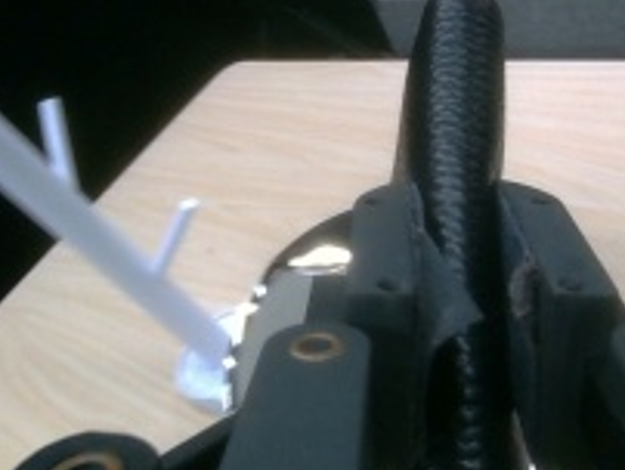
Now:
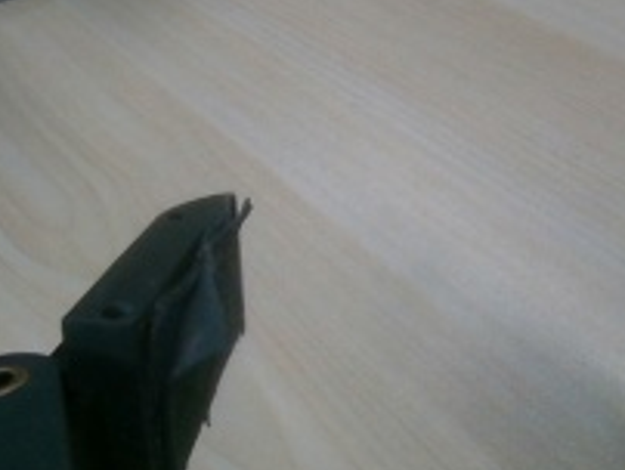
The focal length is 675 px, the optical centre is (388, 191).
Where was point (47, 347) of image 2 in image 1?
out of view
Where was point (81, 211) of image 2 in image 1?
out of view
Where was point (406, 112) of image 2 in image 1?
out of view
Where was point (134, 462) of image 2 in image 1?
on the gripper
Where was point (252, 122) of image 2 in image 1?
out of view
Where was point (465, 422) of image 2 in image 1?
out of view
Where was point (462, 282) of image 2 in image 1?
out of view
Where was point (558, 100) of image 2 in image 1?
out of view
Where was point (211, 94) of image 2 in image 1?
out of view
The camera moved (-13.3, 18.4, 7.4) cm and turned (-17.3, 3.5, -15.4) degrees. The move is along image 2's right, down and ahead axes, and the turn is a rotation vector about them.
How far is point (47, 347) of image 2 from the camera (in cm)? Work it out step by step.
Match in image 1: out of view, so can't triangulate
Estimated depth ~ 16.5 cm
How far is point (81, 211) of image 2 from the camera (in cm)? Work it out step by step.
Match in image 1: out of view, so can't triangulate
Estimated depth ~ 18.6 cm
